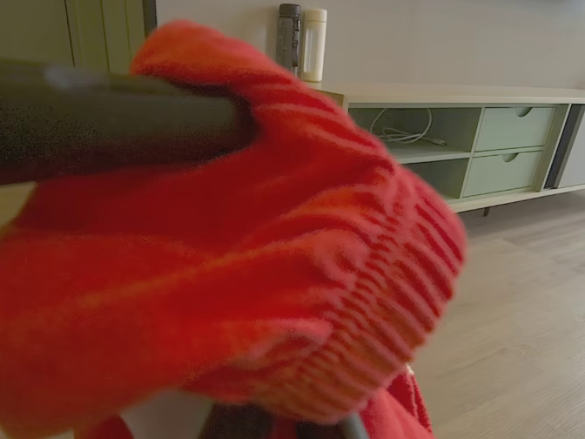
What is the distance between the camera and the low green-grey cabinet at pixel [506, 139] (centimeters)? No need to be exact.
143 cm
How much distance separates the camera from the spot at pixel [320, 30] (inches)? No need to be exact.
52 in
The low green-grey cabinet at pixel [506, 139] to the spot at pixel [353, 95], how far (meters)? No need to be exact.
0.65 m
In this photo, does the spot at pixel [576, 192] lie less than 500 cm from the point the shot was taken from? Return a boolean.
true
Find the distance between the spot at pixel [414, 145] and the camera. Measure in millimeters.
1397 mm
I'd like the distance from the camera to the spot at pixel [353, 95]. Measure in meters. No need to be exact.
1.08 m
